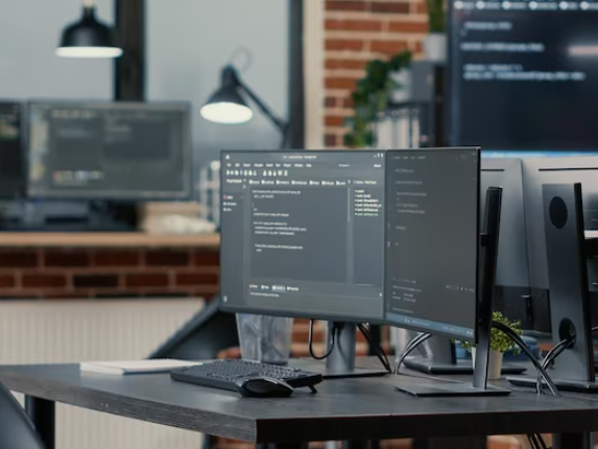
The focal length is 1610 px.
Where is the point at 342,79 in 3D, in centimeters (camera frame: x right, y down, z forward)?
(18, -58, 650)

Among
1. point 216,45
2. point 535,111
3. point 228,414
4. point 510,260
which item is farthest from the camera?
point 216,45

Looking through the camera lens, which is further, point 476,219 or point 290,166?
point 290,166

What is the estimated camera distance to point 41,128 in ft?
19.7

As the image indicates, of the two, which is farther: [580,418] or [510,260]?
[510,260]

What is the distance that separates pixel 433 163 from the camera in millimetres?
2999

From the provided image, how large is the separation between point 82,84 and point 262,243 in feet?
10.1

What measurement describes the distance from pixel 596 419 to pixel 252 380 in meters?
0.62

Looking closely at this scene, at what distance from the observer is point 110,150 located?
19.8 feet

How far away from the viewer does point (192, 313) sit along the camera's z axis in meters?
6.20

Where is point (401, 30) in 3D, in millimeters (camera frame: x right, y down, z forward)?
(411, -780, 6490)

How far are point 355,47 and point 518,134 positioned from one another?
3.85 feet

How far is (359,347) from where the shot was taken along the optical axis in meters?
6.38

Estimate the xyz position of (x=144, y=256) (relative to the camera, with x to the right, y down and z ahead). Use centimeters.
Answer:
(-60, 12, 630)

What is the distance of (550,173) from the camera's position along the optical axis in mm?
3217

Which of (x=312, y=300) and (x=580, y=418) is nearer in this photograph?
(x=580, y=418)

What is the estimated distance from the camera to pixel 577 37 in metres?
5.51

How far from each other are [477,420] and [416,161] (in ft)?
2.01

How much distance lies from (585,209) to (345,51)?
3354mm

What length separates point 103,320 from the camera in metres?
6.12

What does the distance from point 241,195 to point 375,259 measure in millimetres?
431

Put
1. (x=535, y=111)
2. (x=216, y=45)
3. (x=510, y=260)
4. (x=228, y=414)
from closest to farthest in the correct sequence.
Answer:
(x=228, y=414) → (x=510, y=260) → (x=535, y=111) → (x=216, y=45)

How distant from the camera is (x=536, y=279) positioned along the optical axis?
3.24 metres
